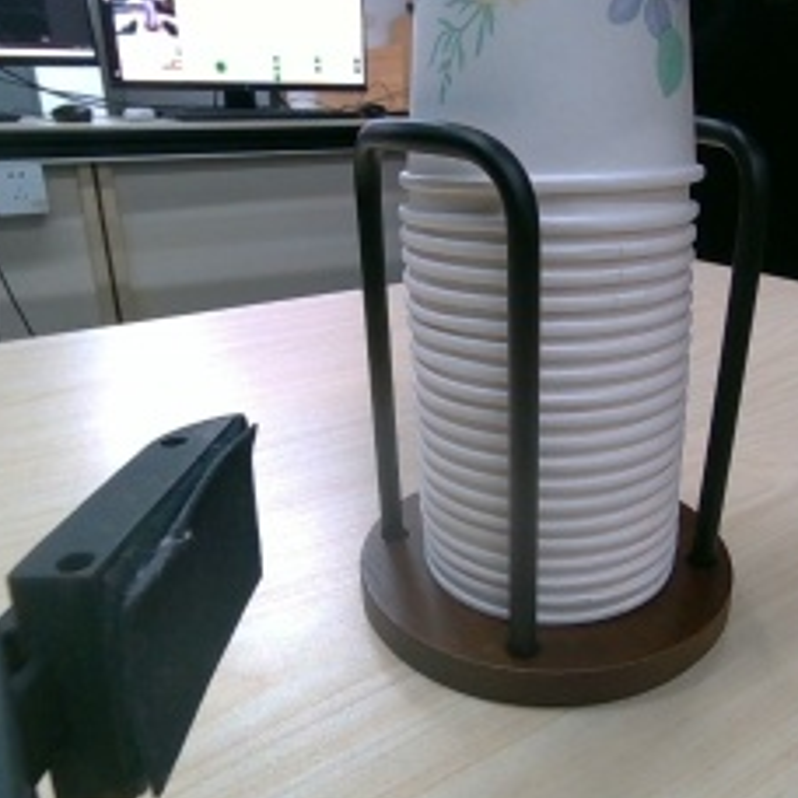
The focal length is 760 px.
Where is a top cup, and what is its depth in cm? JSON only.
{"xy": [551, 68], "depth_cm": 15.0}
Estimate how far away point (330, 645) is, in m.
0.202
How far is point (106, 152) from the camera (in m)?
1.386
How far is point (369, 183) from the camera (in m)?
0.191
